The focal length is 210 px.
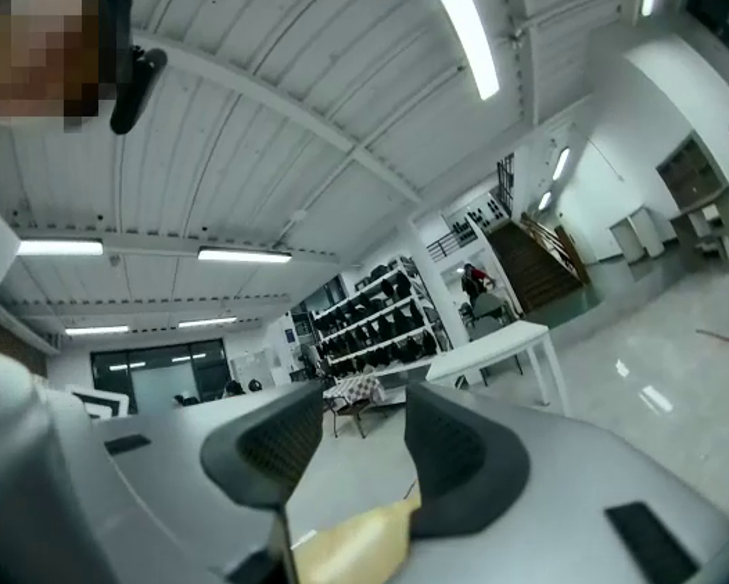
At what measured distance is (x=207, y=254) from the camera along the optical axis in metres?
1.933

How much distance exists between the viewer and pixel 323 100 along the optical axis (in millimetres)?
1300

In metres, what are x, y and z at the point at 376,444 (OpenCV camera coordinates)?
(0.131, 1.694, 2.057)

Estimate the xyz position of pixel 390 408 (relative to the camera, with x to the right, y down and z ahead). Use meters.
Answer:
(0.392, 1.789, 2.999)

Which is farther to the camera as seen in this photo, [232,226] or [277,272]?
[277,272]

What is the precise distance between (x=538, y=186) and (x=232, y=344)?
9025 millimetres

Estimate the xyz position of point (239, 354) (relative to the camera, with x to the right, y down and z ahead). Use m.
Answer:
(-3.335, 1.698, 5.023)

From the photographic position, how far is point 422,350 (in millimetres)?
2701

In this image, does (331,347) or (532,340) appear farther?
(331,347)

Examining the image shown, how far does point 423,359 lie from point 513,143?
10.675 ft

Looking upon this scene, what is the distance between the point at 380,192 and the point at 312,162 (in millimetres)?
1158

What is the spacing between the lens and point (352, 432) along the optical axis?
261.4cm

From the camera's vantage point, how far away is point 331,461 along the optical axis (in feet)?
6.490

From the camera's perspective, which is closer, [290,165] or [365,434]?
[290,165]

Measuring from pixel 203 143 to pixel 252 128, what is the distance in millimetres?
431

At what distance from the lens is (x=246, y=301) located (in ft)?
14.135

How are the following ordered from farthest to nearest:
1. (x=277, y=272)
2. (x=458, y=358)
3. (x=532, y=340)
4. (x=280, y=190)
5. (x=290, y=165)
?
(x=277, y=272)
(x=280, y=190)
(x=290, y=165)
(x=458, y=358)
(x=532, y=340)

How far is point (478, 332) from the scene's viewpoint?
2.629 meters

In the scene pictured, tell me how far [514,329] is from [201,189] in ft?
9.811

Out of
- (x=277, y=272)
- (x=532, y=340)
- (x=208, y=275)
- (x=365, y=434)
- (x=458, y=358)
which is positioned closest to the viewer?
(x=532, y=340)

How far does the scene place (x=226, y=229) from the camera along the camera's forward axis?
2246 millimetres

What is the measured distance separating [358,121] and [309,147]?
523mm

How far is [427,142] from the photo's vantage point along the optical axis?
2.115 m
